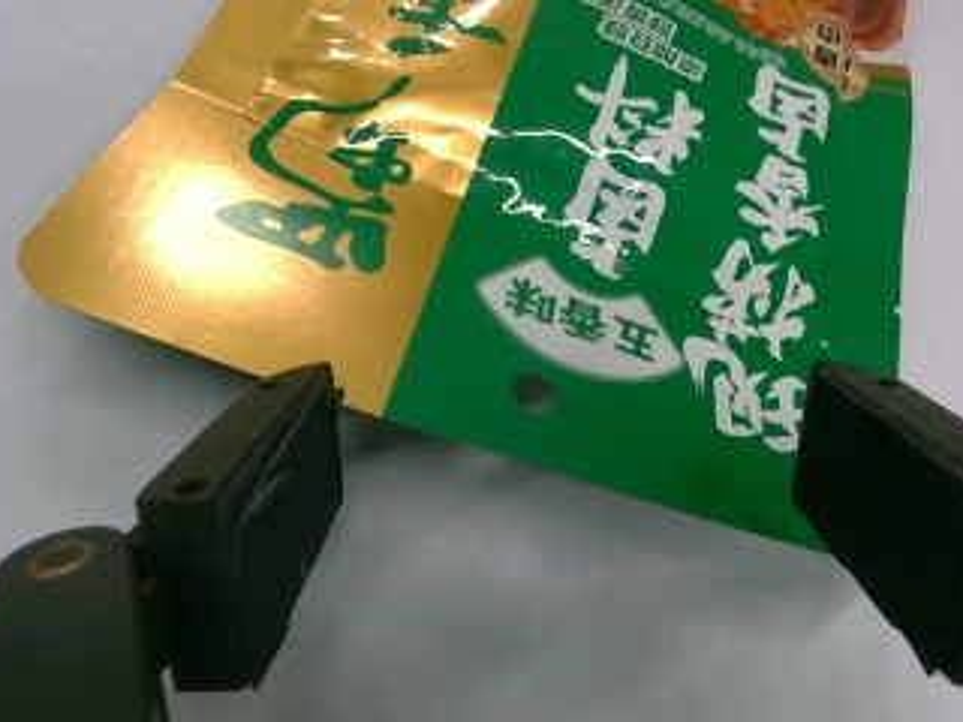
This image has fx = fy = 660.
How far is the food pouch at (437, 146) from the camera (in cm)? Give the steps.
Real size ≈ 16.2 cm
Endpoints: (185, 68), (898, 289)
Size in pixels = √((898 − 185)² + (289 − 68)²) = 746 px
Distance from the camera = focal length × real size ÷ size in pixels = 660 × 16.2 ÷ 746 = 14.3 cm
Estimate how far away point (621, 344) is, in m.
0.127
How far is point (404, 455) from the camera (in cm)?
12.1
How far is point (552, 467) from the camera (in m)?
0.112
